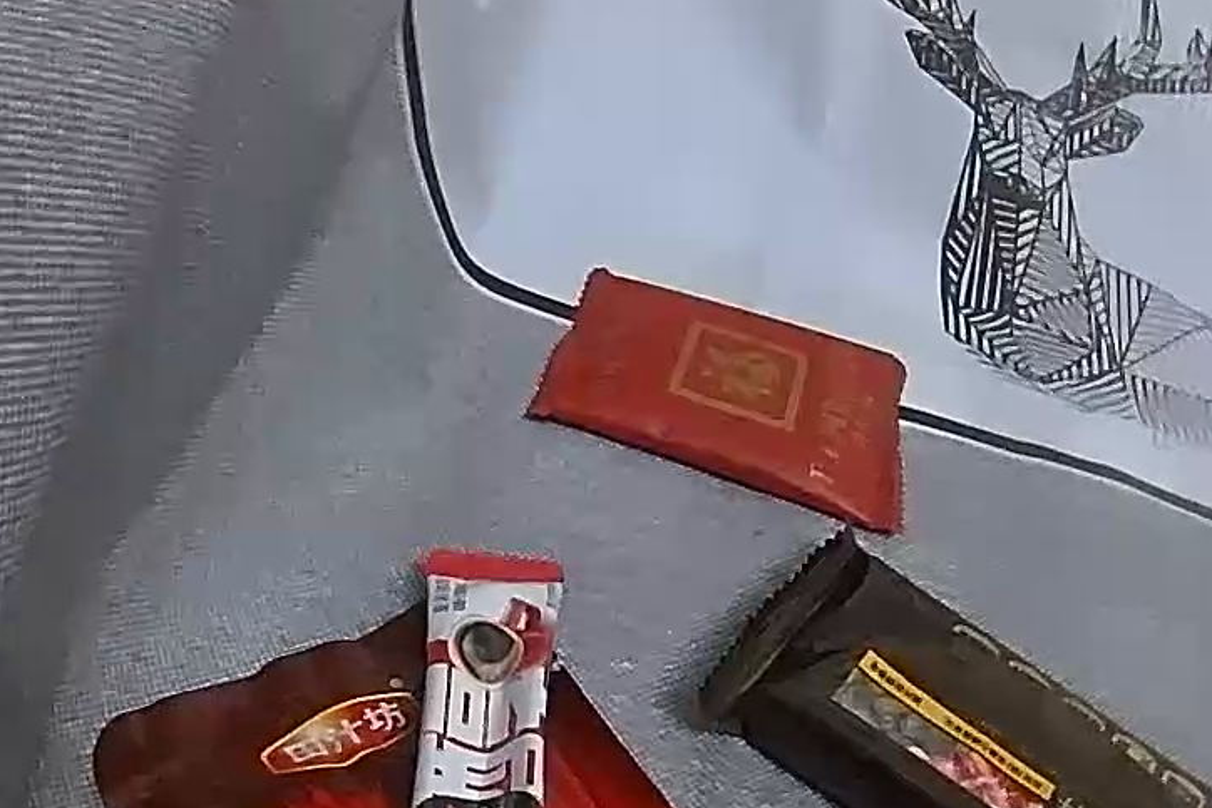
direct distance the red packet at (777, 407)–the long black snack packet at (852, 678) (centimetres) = 8.2
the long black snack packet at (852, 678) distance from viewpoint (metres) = 0.210
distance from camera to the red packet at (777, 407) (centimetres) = 27.0
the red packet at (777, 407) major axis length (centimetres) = 8.1
